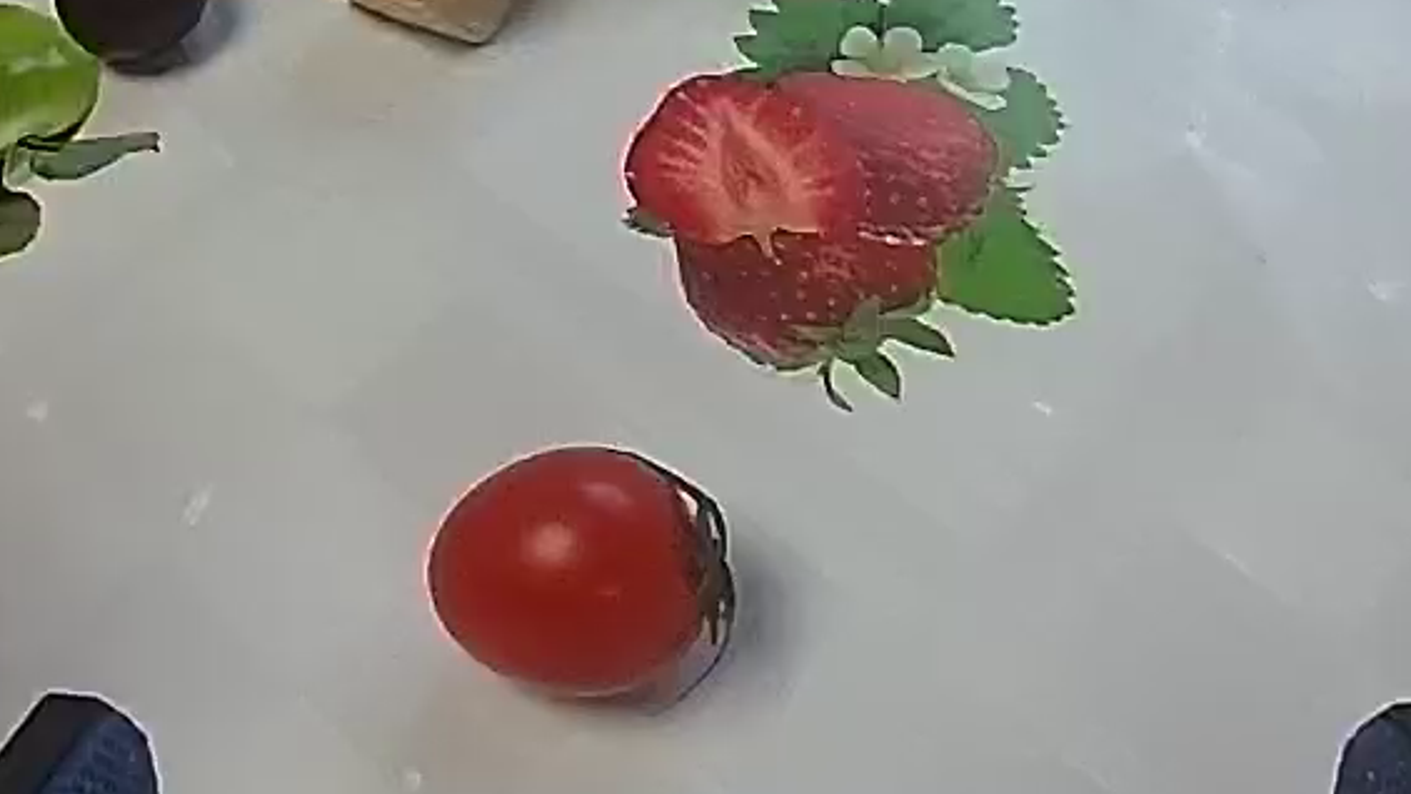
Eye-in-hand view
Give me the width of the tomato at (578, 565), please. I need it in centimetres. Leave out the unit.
3.8

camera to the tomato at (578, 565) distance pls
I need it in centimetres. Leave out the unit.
18.0

